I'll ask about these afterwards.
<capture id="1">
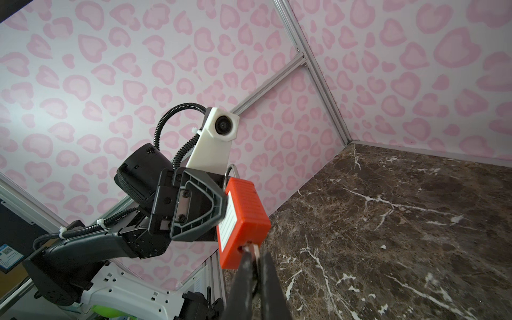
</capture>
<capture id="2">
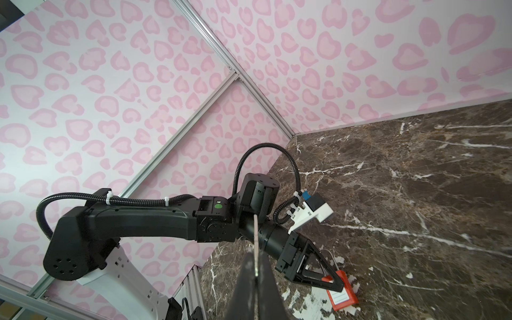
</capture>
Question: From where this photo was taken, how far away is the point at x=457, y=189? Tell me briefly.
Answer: Roughly 29.0 cm.

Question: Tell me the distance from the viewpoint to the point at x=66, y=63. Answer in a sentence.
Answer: It's 59.5 cm away.

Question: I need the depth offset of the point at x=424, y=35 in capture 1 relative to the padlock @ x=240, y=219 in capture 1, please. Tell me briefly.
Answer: Something like 28.7 cm.

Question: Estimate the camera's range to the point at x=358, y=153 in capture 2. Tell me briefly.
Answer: 49.8 cm or so.

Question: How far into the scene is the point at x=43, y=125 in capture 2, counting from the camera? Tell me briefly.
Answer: Looks like 57.4 cm.

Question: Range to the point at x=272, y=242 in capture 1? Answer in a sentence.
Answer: It's about 61.3 cm away.

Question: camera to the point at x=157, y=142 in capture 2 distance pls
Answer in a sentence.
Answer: It's about 71.0 cm away.

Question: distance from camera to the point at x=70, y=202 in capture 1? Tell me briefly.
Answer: 59.0 cm, roughly.

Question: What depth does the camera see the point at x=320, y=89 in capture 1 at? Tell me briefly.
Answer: 73.5 cm or so.

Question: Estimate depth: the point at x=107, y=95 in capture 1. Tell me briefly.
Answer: 57.1 cm or so.

